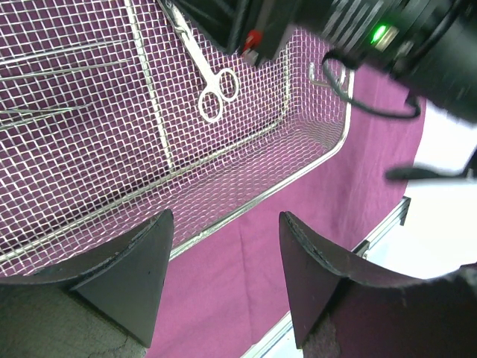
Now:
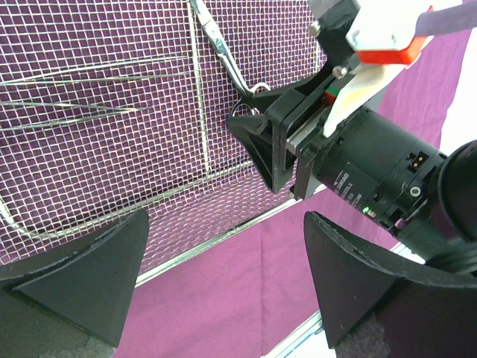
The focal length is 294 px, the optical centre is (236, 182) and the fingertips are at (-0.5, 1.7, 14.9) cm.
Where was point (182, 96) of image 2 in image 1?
[127, 87]
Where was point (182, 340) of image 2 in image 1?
[163, 345]
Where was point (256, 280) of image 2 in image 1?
[239, 273]
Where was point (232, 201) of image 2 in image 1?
[201, 199]
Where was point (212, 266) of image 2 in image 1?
[188, 266]
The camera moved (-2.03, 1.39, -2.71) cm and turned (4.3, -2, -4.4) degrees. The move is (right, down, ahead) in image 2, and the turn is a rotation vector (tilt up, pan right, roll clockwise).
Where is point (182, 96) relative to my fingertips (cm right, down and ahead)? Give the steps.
Same point in image 1: (127, 87)
Lens distortion: small
With the camera's turn undone = (127, 87) rotated by (-4.3, 2, 4.4) degrees = (147, 104)
Parallax in x = 147 - 182 = -35 px
Pixels from centre = 147 - 236 = -89 px
Depth = (focal length * move right - pixels from centre * move ahead) / parallax = (294 * (-2.03) - (-89) * (-2.71)) / (-35) = (-596.82 - 241.19) / (-35) = -838.01 / (-35) = 23.9 cm
Right of the camera = (x - centre x) * depth / focal length = (182 - 236) * 23.9 / 294 = -4.4 cm
Down from the camera = (y - centre y) * depth / focal length = (96 - 182) * 23.9 / 294 = -7.0 cm
Offset = (right, down, depth) - fingertips = (-4.4, -7.0, 23.9) - (-0.5, 1.7, 14.9) = (-3.9, -8.7, 9.0) cm
Would closing now pinch that exact spot? no
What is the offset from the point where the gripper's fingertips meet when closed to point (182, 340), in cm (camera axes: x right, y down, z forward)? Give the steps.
Same point in image 1: (163, 345)
Lens distortion: small
With the camera's turn undone = (163, 345) rotated by (-4.3, 2, 4.4) degrees = (157, 367)
Parallax in y = 367 - 340 = 27 px
Pixels from centre = 367 - 182 = 185 px
Depth = (focal length * move down - pixels from centre * move ahead) / parallax = (294 * 1.39 - 185 * (-2.71)) / 27 = (408.66 - (-501.35)) / 27 = 910.01 / 27 = 33.7 cm
Right of the camera ~ -6.3 cm
Down from the camera ~ 18.3 cm
Offset = (right, down, depth) - fingertips = (-6.3, 18.3, 33.7) - (-0.5, 1.7, 14.9) = (-5.8, 16.6, 18.8) cm
Would closing now pinch that exact spot? no
